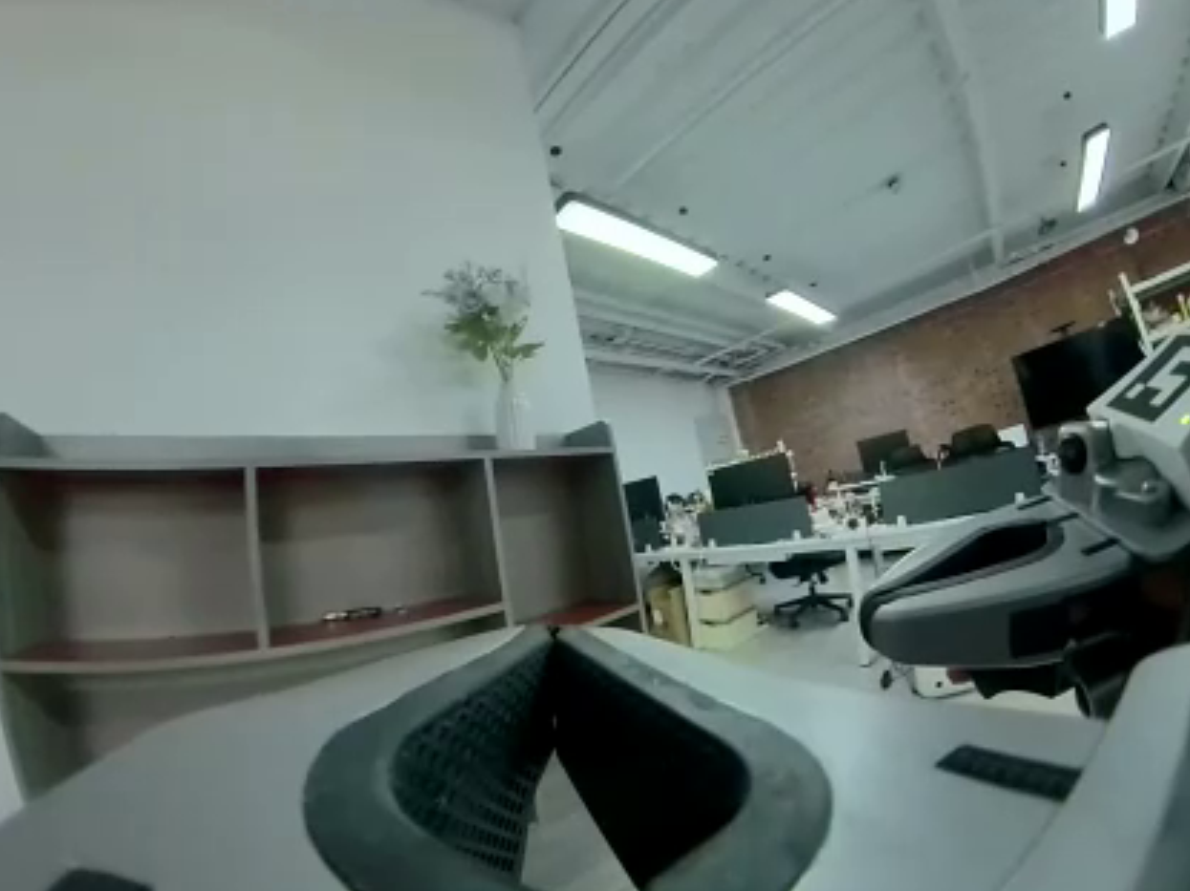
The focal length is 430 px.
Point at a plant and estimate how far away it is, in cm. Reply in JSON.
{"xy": [486, 305], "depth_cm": 79.1}
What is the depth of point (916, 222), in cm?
401.8
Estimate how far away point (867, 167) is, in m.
3.098
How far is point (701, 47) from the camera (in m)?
1.927
